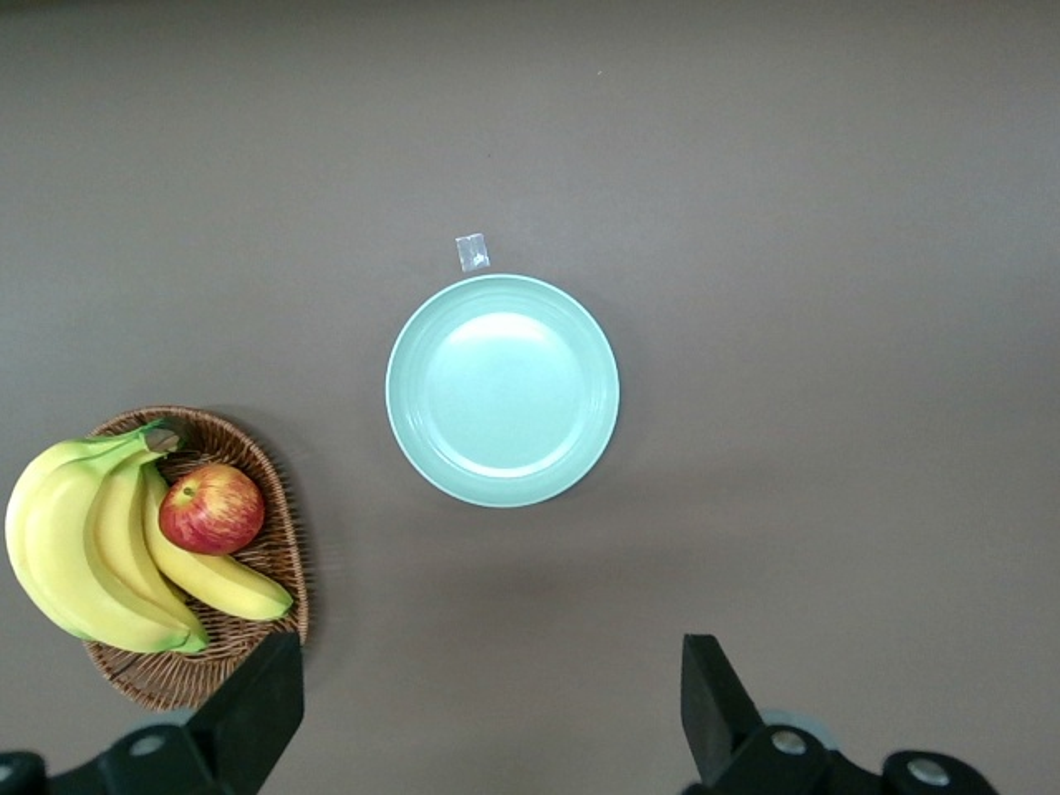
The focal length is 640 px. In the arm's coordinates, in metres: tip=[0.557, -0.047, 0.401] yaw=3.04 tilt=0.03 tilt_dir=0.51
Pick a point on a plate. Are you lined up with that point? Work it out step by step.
Plate: at (502, 373)
Where the gripper would land: (536, 427)
Gap right in the image ≈ -0.029 m
Gap up in the image ≈ 0.047 m
Image right, in the arm's axes = (cos(yaw), sin(yaw)) = (cos(3.04), sin(3.04)) = (-0.995, 0.101)
Image up, in the arm's axes = (-sin(yaw), cos(yaw)) = (-0.101, -0.995)
Move = gap right * image right + gap up * image up = -0.029 * (-0.995, 0.101) + 0.047 * (-0.101, -0.995) = (0.024, -0.050) m
New position = tip + move = (0.557, -0.047) + (0.024, -0.050) = (0.581, -0.097) m
Length of the move = sqrt(0.024^2 + (-0.050)^2) = 0.055 m
Lined up (within 0.02 m)? 0.055 >= 0.02, so no
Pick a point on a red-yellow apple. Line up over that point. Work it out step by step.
Red-yellow apple: at (211, 514)
Where the gripper would land: (536, 427)
Gap right in the image ≈ -0.257 m
Gap up in the image ≈ -0.057 m
Image right, in the arm's axes = (cos(yaw), sin(yaw)) = (cos(3.04), sin(3.04)) = (-0.995, 0.101)
Image up, in the arm's axes = (-sin(yaw), cos(yaw)) = (-0.101, -0.995)
Move = gap right * image right + gap up * image up = -0.257 * (-0.995, 0.101) + (-0.057) * (-0.101, -0.995) = (0.261, 0.031) m
New position = tip + move = (0.557, -0.047) + (0.261, 0.031) = (0.818, -0.016) m
Length of the move = sqrt(0.261^2 + 0.031^2) = 0.263 m
Lined up already (within 0.02 m)? 0.263 >= 0.02, so no
